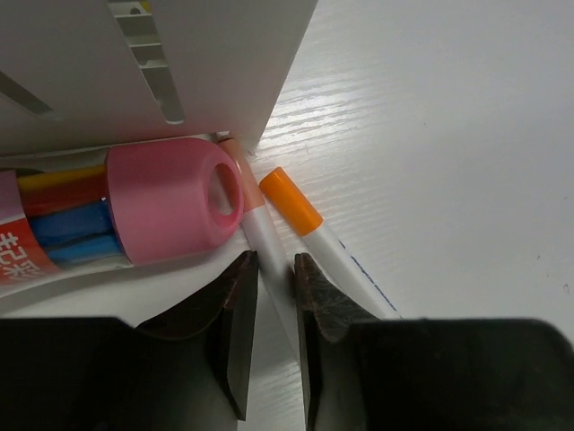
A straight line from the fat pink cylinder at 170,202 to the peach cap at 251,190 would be 4.5 cm long.
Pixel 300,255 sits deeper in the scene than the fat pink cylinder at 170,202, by 2.8 cm.
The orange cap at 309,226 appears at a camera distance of 15.2 cm.
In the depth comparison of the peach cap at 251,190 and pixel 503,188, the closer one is the peach cap at 251,190.
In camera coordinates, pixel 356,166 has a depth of 16.2 cm.
